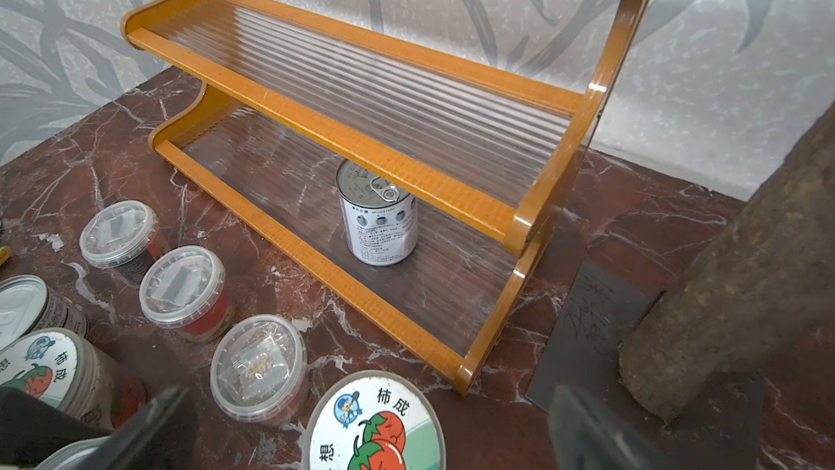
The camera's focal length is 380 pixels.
distance from fingertips to the silver labelled tin can at (x=378, y=206)? Answer: About 22.6 centimeters
The jar lid at (x=180, y=288): left or right of the hand? Answer: Left
Going 10 centimeters along the direction the fingers point: short of the jar lid at (x=180, y=288) still? Answer yes or no. Answer: Yes
